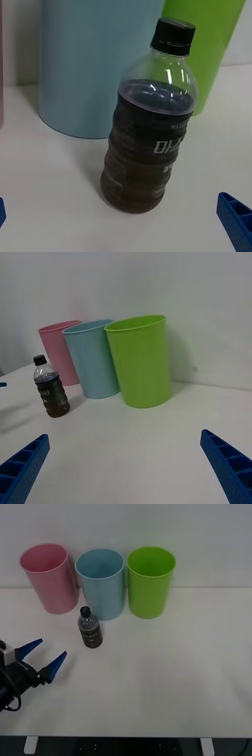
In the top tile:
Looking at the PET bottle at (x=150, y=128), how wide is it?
6.4 centimetres
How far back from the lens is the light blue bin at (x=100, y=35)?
31.1 centimetres
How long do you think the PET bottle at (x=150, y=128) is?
18.3 centimetres
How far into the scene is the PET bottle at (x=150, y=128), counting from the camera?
22.8 centimetres
